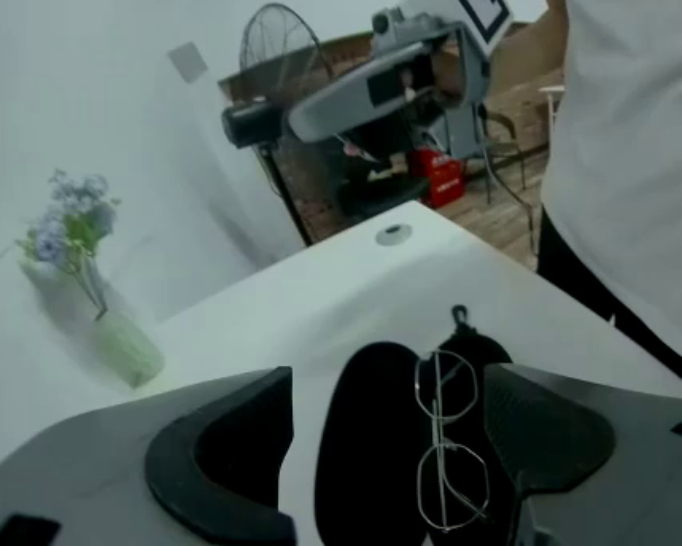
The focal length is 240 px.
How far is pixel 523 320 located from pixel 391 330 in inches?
5.38

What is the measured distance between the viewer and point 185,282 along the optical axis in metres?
0.625

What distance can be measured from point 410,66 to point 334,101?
5.7cm

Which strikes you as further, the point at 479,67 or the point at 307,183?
the point at 307,183

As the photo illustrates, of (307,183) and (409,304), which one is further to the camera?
(307,183)

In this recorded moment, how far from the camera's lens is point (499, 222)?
134.4 centimetres

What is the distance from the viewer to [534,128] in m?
1.605

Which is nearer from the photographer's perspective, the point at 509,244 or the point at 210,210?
the point at 210,210

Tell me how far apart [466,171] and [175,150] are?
81.26 inches

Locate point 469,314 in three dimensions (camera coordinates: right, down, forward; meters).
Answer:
(0.132, 0.045, 0.225)

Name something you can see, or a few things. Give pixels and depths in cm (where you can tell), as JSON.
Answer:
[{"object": "stand", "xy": [272, 43]}, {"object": "glasses", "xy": [449, 444]}, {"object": "case", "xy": [374, 475], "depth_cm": 14.4}]

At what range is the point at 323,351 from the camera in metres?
0.270

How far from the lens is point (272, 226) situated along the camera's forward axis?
135.8 cm

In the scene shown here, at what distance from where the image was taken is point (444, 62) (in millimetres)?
119

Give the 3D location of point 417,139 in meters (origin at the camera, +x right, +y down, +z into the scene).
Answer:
(0.063, -0.116, 0.181)

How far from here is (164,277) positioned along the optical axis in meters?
0.553

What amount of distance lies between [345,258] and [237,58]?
148.2 cm

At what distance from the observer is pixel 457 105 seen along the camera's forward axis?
5.44 inches
